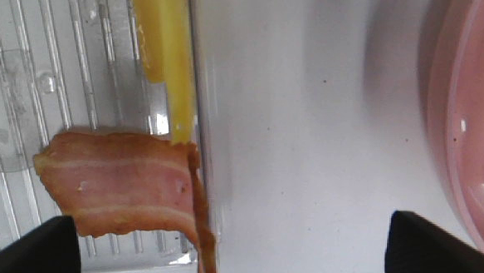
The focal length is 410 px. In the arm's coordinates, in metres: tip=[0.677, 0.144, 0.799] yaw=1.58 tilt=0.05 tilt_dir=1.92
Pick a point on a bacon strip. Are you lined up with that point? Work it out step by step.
Bacon strip: at (120, 182)
Going straight down, the gripper lands at: (223, 153)
Offset right in the image ~ -0.045 m
Offset up in the image ~ -0.011 m
Image right, in the arm's axes = (cos(yaw), sin(yaw)) = (cos(1.58), sin(1.58)) = (-0.009, 1.000)
Image up, in the arm's axes = (-sin(yaw), cos(yaw)) = (-1.000, -0.009)
Move = offset right * image right + offset up * image up = -0.045 * (-0.009, 1.000) + (-0.011) * (-1.000, -0.009) = (0.011, -0.045) m
New position = tip + move = (0.677, 0.144) + (0.011, -0.045) = (0.688, 0.099) m
Distance to move = sqrt(0.011**2 + (-0.045)**2) = 0.046 m
Lined up (within 0.02 m)? 0.046 >= 0.02, so no
